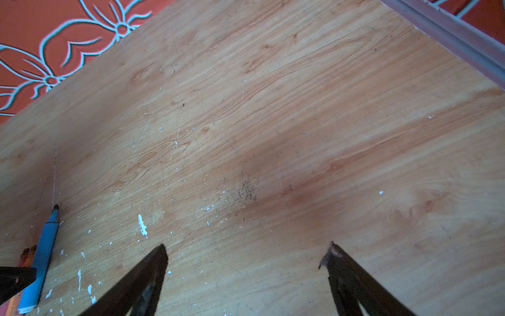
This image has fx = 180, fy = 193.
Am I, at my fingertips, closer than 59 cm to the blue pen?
yes
